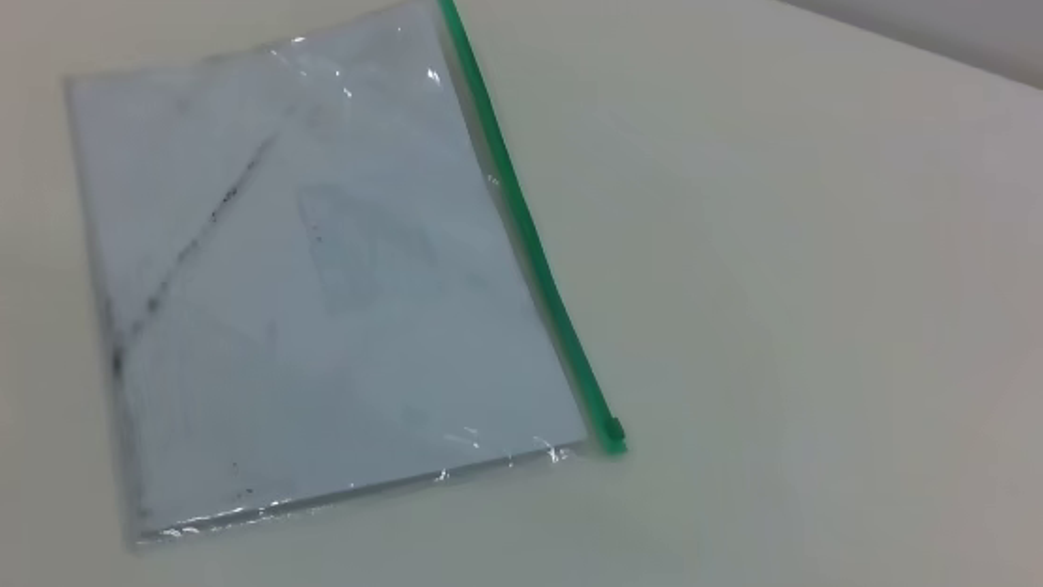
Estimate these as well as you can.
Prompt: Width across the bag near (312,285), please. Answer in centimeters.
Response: Roughly 23.7 cm

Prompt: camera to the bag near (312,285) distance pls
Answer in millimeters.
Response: Roughly 602 mm

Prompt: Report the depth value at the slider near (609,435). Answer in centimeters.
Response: Roughly 56.0 cm

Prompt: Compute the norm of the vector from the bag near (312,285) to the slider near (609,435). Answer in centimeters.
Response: Roughly 17.5 cm

